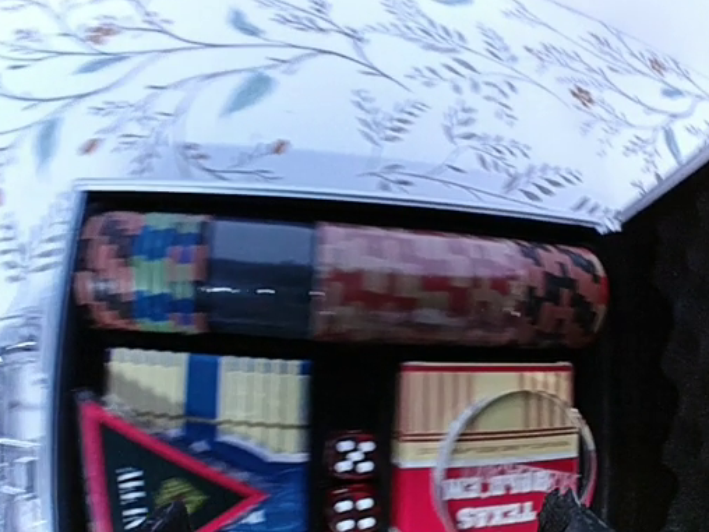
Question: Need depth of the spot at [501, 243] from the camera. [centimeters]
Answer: approximately 15.6cm

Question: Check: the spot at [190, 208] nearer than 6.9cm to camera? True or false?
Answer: false

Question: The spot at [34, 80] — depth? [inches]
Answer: approximately 7.3in

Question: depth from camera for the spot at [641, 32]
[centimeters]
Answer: approximately 25.8cm

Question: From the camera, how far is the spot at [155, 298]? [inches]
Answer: approximately 5.2in

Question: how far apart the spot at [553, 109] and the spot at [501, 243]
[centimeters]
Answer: approximately 11.8cm

